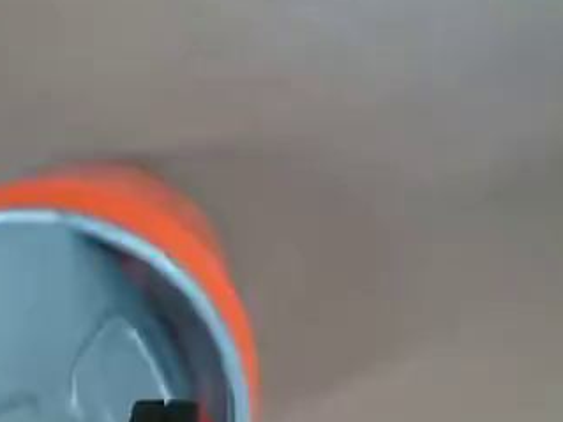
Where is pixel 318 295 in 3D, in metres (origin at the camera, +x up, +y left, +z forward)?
(-0.057, -0.024, 0.466)

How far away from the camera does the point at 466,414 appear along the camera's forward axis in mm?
491

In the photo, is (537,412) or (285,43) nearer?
(285,43)

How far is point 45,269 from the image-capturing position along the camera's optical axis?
0.761ft

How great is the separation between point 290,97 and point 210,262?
0.18 metres

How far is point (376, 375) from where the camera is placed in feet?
1.57

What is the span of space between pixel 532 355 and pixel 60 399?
36.0 cm

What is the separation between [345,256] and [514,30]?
18.7cm

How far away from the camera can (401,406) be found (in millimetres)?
484

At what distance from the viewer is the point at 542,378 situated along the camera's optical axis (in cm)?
49.6

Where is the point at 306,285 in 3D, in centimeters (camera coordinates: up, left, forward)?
(-4.9, -1.6, 46.4)

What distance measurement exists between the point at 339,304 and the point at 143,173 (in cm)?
15.8

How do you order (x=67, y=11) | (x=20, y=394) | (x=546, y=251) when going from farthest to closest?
(x=546, y=251) → (x=67, y=11) → (x=20, y=394)

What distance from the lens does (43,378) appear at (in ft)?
0.76

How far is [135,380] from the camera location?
0.792 feet

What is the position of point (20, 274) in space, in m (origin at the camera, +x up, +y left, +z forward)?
(-0.022, 0.090, 0.229)

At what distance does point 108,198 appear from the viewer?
254 mm

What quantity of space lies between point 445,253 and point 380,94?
116mm

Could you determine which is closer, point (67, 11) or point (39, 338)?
point (39, 338)

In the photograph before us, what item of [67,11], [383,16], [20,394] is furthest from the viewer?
[383,16]

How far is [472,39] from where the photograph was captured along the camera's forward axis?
1.515 feet

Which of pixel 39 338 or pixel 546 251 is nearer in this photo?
pixel 39 338

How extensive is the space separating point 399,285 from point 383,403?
0.272 feet
